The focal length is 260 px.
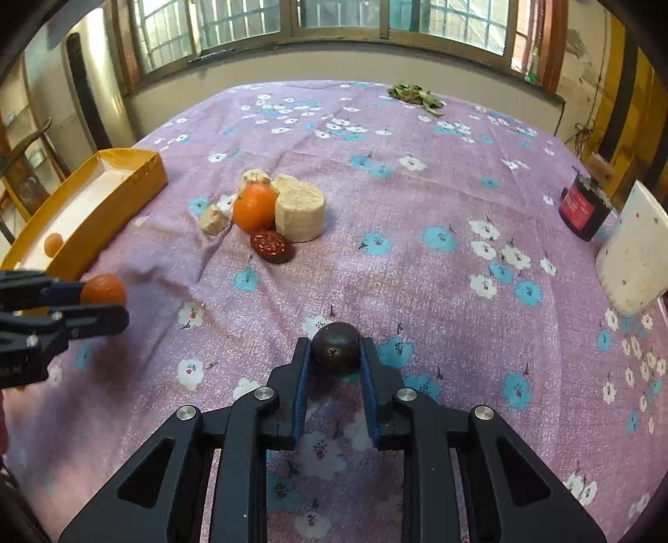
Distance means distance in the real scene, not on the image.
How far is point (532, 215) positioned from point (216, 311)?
0.936 ft

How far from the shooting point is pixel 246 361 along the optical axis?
12.4cm

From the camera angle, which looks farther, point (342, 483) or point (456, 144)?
point (456, 144)

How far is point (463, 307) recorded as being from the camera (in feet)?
0.46

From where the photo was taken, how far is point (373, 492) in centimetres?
8.5

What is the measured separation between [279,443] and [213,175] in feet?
0.84

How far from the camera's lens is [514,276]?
15.2cm

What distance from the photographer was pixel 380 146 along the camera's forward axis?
25.6cm

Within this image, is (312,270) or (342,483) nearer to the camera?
(342,483)

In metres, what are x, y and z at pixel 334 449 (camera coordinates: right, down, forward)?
(0.001, 0.078, 0.098)

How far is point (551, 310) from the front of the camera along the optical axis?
0.434 feet

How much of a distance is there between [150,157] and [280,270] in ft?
0.78

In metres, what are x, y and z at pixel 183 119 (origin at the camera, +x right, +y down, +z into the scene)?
(-0.311, -0.335, 0.395)

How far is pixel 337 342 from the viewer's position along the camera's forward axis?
0.375ft

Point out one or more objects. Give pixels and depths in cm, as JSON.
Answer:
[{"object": "dark fruit", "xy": [336, 347], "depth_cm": 11.3}]

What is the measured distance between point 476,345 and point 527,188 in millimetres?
228

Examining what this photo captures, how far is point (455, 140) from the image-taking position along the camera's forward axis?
28.1 centimetres

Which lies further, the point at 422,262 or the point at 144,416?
the point at 422,262
